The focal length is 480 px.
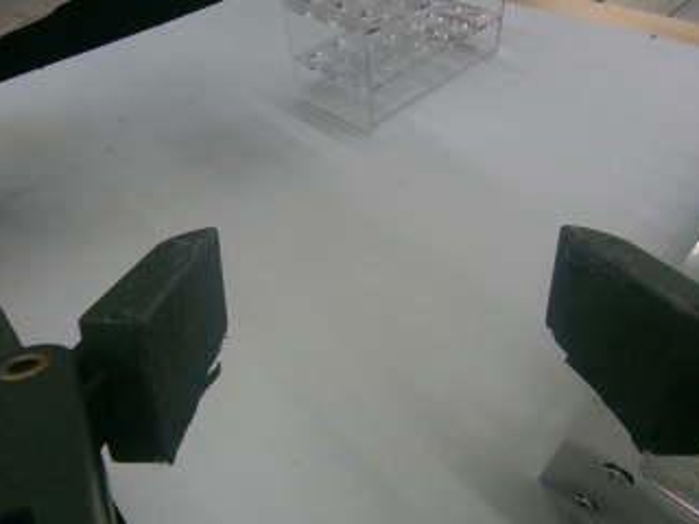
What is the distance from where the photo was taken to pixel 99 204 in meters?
0.306

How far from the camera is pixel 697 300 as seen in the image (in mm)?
71

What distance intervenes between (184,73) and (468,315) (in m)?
0.342

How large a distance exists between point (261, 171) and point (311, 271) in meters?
0.098

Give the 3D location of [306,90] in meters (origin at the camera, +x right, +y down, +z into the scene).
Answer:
(-0.033, -0.134, 0.370)

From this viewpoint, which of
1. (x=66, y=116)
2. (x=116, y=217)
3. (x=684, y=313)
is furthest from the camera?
(x=66, y=116)

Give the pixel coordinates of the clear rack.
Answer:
(394, 49)

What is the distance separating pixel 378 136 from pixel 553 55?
17.7 centimetres

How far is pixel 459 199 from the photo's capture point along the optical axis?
11.01 inches

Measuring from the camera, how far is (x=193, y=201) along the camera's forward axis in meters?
0.300

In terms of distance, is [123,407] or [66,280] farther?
[66,280]

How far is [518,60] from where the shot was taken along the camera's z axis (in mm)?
387

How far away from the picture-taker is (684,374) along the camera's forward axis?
0.070 m

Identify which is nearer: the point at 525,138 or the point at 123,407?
the point at 123,407

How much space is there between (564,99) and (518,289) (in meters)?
0.186

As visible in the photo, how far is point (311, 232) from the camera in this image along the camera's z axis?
272 millimetres

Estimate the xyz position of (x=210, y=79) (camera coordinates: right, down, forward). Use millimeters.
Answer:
(-119, -157, 407)

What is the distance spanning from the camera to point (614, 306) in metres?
0.081
